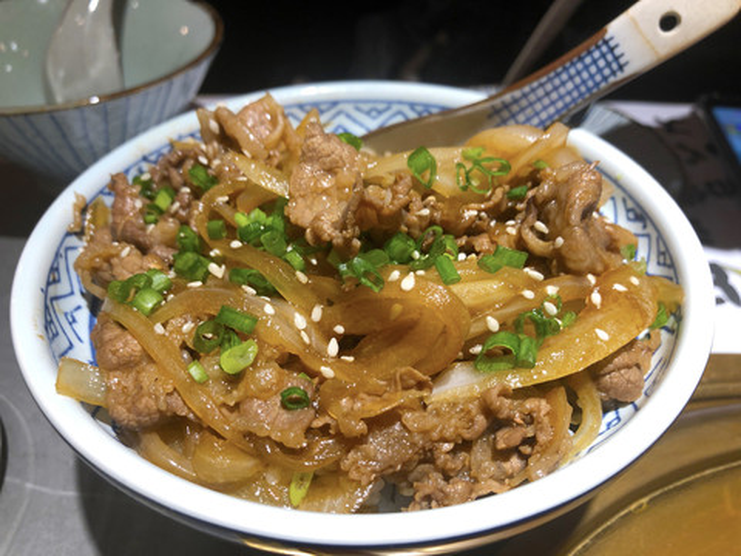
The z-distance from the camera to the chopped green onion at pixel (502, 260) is twenty-one centimetres.
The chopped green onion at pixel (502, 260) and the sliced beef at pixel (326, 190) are five centimetres apart.
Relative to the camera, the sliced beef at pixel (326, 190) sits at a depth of twenty-one centimetres.
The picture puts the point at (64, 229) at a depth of twenty-four centimetres.
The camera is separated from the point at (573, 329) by twenty-one centimetres.
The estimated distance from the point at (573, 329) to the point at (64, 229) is fourteen centimetres.
